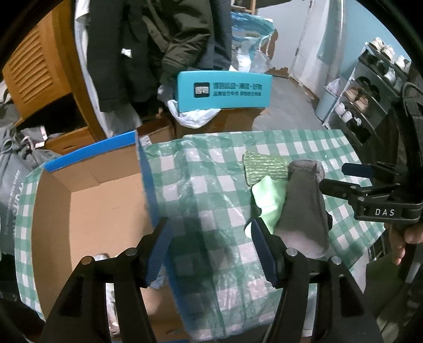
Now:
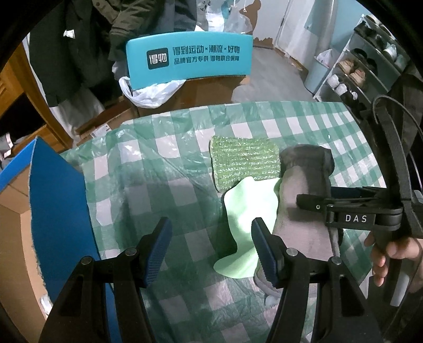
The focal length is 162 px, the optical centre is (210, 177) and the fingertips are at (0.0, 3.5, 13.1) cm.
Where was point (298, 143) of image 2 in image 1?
[300, 159]
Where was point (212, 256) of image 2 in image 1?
[244, 224]
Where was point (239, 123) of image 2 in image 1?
[261, 145]
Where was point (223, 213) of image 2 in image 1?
[252, 199]
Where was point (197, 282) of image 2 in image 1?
[234, 241]
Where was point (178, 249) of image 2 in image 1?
[223, 218]
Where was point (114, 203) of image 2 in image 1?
[180, 186]
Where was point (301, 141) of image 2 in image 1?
[303, 158]
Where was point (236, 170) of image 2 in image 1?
[260, 173]
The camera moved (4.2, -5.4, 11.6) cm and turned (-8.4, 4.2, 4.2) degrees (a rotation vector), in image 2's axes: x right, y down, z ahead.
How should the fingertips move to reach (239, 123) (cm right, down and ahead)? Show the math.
Match in image 1: (261, 145)
Lens distortion: small
Corrected for the turn = (261, 145) rotated by (8.4, -4.2, -4.2) degrees = (247, 117)
Shift in x = 247 - 239 = 8 px, too small to triangulate
Estimated depth ≈ 24.8 cm
Right of the camera ≈ 4.6 cm
Down from the camera ≈ -8.7 cm
Offset = (right, down, depth) - fingertips = (4.6, -8.7, 24.8) - (0.0, 3.5, 13.1) = (4.6, -12.2, 11.7) cm
Between the fingers? no
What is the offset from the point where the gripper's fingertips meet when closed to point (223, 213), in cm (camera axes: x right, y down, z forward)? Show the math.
Match in image 1: (252, 199)
Lens distortion: small
Corrected for the turn = (252, 199) rotated by (8.4, -4.2, -4.2) degrees = (240, 172)
Shift in y = 172 - 213 = -41 px
Pixels from centre = 172 - 177 = -5 px
Depth = (focal length · move down - pixels from centre · move ahead) / shift = (162 · (-5.4) - (-5) · 11.6) / (-41) = (-874.8 - (-58)) / (-41) = -816.8 / (-41) = 19.9 cm
Right of the camera = (x - centre x) · depth / focal length = (223 - 210) · 19.9 / 162 = 1.6 cm
Down from the camera = (y - centre y) · depth / focal length = (213 - 177) · 19.9 / 162 = 4.4 cm
Offset = (right, down, depth) - fingertips = (1.6, 4.4, 19.9) - (0.0, 3.5, 13.1) = (1.6, 0.9, 6.8) cm
Between the fingers? no
